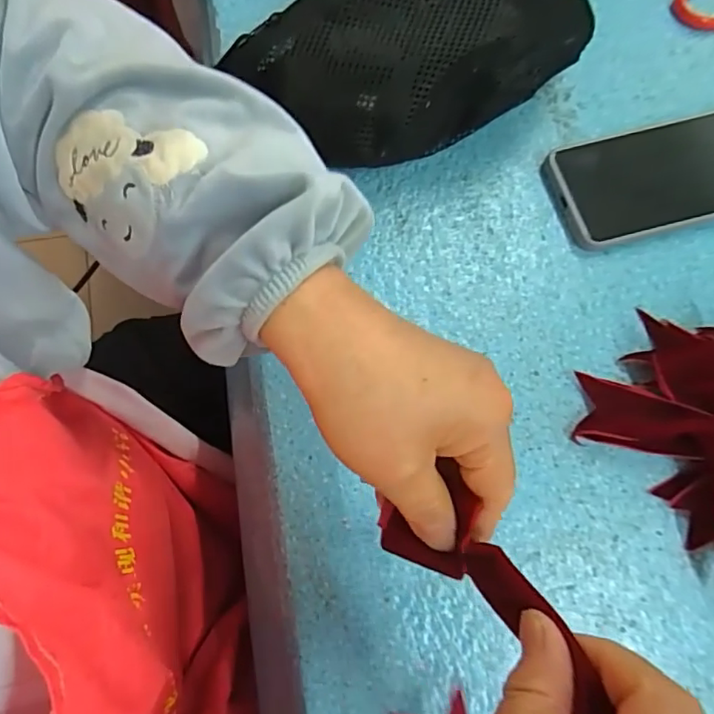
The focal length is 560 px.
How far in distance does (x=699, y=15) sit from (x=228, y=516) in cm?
53.5

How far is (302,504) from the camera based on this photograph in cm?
33.5

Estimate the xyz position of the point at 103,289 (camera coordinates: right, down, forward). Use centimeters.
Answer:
(-32.8, -8.7, 68.0)

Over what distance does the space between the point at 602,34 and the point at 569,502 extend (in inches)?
13.78

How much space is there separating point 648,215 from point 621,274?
43mm

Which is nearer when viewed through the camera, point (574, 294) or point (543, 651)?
point (543, 651)

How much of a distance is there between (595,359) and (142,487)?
11.81 inches

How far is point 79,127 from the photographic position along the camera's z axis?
0.706ft

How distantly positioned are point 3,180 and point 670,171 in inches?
16.31

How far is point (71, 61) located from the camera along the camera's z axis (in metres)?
0.212

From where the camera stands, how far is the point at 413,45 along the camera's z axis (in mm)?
331

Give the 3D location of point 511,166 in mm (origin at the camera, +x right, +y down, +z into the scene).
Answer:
(106, -136, 417)

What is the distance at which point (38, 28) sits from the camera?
21.6 centimetres

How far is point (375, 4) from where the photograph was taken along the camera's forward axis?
331 millimetres

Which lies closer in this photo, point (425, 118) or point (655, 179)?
point (425, 118)

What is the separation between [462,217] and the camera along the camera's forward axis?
1.319 ft

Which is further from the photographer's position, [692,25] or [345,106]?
[692,25]

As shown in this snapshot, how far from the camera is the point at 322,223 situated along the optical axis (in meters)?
0.215

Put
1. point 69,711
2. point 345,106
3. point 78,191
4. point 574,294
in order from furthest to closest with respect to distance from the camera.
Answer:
1. point 574,294
2. point 345,106
3. point 78,191
4. point 69,711

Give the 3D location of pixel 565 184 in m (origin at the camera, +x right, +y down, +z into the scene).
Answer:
(0.138, -0.118, 0.404)

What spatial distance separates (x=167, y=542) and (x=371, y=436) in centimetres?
23.0

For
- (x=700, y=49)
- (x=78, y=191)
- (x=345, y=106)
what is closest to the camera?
(x=78, y=191)

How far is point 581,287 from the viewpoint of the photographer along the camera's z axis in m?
0.398
